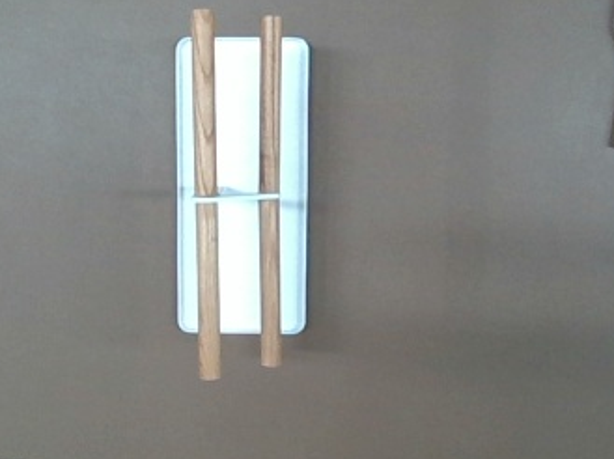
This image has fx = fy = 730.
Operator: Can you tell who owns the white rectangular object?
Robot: No, the photo can't show that
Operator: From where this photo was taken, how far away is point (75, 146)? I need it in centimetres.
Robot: 59.1 cm
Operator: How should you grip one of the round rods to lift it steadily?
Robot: Around its middle, across its length
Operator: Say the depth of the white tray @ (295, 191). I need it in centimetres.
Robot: 58.8 cm
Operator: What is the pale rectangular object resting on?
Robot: A plain brownish surface
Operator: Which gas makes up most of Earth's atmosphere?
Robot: Nitrogen
